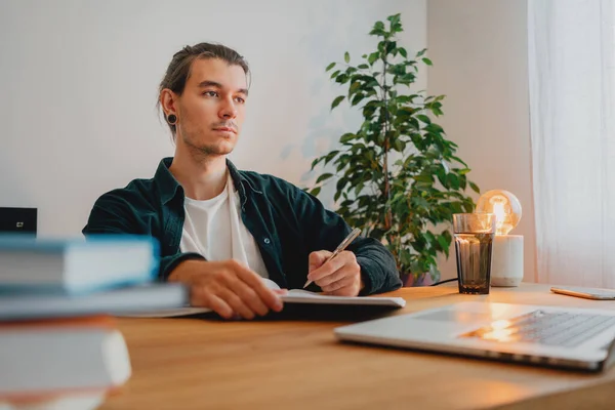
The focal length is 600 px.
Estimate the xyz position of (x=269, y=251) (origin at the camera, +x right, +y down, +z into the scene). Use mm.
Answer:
(-103, 125, 1623)

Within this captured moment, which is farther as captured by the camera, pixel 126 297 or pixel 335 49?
pixel 335 49

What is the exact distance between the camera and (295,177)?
3117 millimetres

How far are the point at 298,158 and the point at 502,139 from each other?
108cm

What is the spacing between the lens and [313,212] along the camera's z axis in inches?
70.5

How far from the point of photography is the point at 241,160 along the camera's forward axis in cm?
294

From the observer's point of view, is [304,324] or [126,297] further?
[304,324]

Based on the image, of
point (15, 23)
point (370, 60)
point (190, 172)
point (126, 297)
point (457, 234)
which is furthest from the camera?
point (370, 60)

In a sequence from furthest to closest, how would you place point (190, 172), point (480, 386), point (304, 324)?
point (190, 172) > point (304, 324) > point (480, 386)

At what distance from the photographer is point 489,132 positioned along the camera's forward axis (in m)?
3.25

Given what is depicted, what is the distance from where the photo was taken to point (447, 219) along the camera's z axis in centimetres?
285

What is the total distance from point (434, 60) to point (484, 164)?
75cm

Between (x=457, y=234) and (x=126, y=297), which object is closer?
(x=126, y=297)

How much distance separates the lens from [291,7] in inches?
123

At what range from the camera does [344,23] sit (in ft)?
10.9

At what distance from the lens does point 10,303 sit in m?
0.28

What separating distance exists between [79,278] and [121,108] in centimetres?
247

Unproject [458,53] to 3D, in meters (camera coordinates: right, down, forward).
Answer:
(0.86, -0.86, 3.46)

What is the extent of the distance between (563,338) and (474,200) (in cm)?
279

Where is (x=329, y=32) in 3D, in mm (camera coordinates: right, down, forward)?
(118, -929, 3252)

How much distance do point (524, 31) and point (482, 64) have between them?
0.29m

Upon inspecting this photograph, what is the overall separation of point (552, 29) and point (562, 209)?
85cm

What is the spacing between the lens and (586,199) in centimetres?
270
